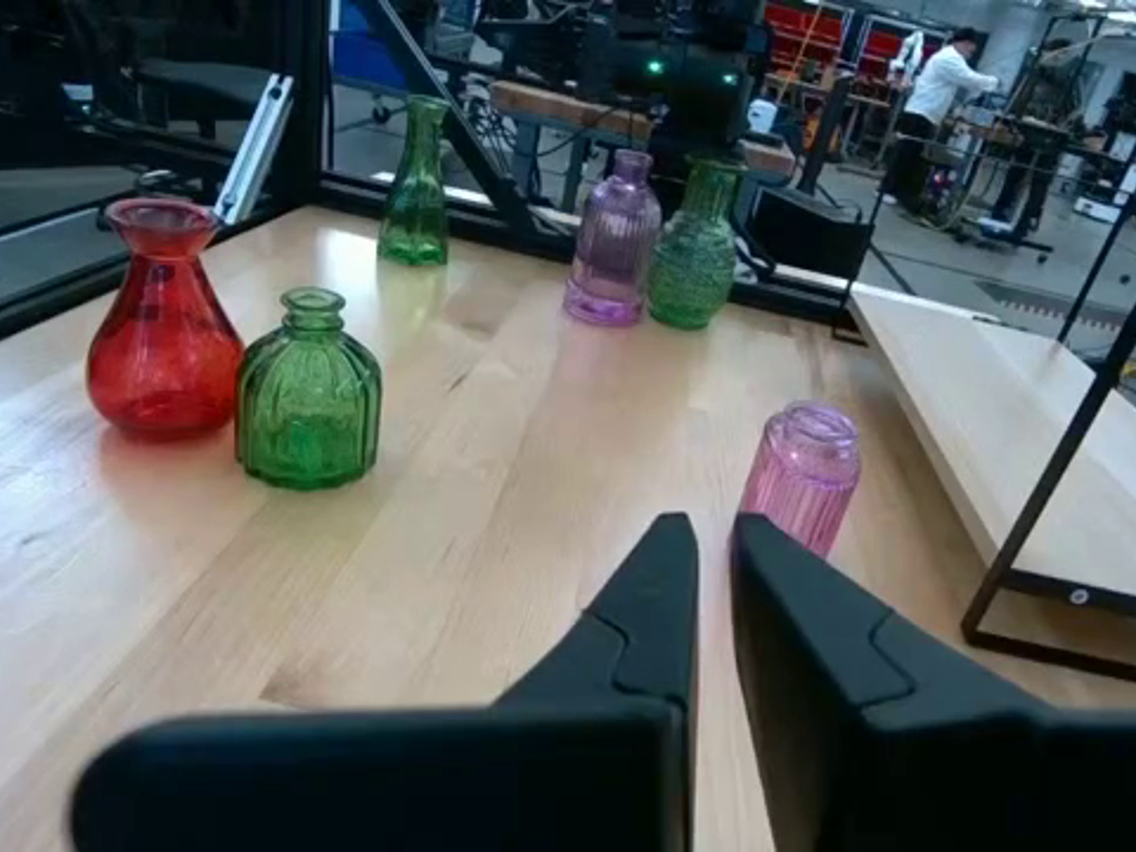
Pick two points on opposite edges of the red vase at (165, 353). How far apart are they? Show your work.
Real span ≈ 10.6 cm
Opposite edges: (154, 437), (185, 204)
Span in pixels = sqrt((185 - 154)^2 + (437 - 204)^2) = 235 px
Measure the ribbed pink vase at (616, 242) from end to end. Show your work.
Real span ≈ 13.1 cm
Opposite edges: (600, 322), (635, 152)
Span in pixels = sqrt((635 - 600)^2 + (322 - 152)^2) = 174 px
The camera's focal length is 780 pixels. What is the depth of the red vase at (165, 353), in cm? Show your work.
Depth = focal length * real span / span in pixels = 780 * 10.6 / 235 = 35.2 cm
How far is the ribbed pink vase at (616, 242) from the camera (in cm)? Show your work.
Depth = focal length * real span / span in pixels = 780 * 13.1 / 174 = 58.7 cm
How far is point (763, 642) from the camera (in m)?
0.086
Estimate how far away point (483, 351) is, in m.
0.511
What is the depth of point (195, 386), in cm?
35.3
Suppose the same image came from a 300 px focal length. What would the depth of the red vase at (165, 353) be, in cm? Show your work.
Depth = focal length * real span / span in pixels = 300 * 10.6 / 235 = 13.5 cm
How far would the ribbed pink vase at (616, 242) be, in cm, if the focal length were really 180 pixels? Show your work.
Depth = focal length * real span / span in pixels = 180 * 13.1 / 174 = 13.6 cm
